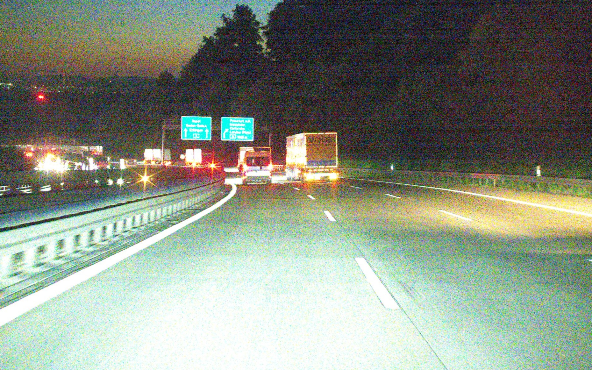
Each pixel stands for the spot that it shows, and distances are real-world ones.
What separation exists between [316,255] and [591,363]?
390 inches

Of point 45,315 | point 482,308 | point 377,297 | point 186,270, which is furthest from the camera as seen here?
point 186,270

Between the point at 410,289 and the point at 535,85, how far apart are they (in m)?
67.4

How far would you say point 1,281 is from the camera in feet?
44.9

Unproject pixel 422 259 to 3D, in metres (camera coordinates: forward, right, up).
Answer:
(17.76, 2.06, -1.21)

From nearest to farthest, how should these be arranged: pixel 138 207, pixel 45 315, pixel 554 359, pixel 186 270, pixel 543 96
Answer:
pixel 554 359 → pixel 45 315 → pixel 186 270 → pixel 138 207 → pixel 543 96

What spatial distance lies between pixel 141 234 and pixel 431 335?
1455cm

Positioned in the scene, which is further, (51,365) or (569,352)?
(569,352)

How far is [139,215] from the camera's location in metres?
22.9

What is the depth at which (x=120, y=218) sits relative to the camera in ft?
68.0

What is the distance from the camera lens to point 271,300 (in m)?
12.4

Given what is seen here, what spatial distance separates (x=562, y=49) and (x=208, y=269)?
63540 millimetres

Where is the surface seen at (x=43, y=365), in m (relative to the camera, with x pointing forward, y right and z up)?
(8.29, -1.92, -1.36)

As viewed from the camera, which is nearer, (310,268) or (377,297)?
(377,297)

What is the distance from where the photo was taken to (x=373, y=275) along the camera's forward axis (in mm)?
15344

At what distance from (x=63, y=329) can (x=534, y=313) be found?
4.90 meters

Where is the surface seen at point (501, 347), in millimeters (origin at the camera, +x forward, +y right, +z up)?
(9475, 1782, -1399)

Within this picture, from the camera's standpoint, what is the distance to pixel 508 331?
10255 mm

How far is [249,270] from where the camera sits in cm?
1593

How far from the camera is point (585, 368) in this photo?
331 inches

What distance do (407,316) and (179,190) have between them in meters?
19.5

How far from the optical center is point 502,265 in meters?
16.9

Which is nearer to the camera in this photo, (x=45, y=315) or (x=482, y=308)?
(x=45, y=315)
